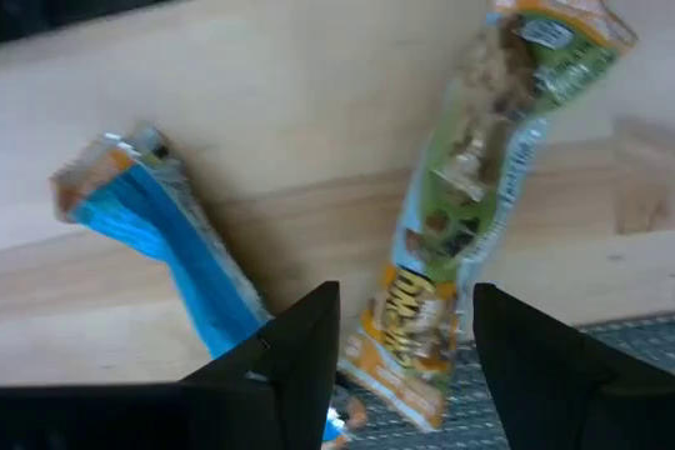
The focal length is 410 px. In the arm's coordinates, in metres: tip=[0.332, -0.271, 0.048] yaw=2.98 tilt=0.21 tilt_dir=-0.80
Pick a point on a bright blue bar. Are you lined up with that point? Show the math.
Bright blue bar: at (168, 251)
Spot straight below the gripper: (409, 288)
Gap right in the image: about -0.071 m
Gap up in the image: about 0.011 m
Image right, in the arm's axes = (cos(yaw), sin(yaw)) = (cos(2.98), sin(2.98)) = (-0.987, 0.161)
Image up, in the arm's axes = (-sin(yaw), cos(yaw)) = (-0.161, -0.987)
Move = gap right * image right + gap up * image up = -0.071 * (-0.987, 0.161) + 0.011 * (-0.161, -0.987) = (0.068, -0.022) m
Target = tip + move = (0.332, -0.271) + (0.068, -0.022) = (0.400, -0.293) m
Distance to move = sqrt(0.068^2 + (-0.022)^2) = 0.071 m
Lined up (within 0.02 m)? 0.071 >= 0.02, so no
